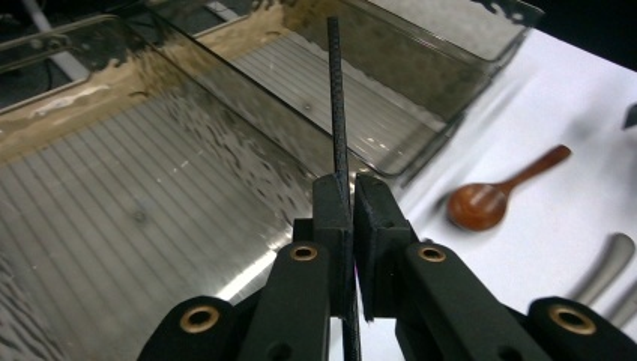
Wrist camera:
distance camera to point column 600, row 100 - 395 mm
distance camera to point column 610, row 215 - 292 mm
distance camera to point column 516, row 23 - 372 mm
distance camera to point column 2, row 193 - 241 mm
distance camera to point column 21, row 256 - 216 mm
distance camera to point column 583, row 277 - 252 mm
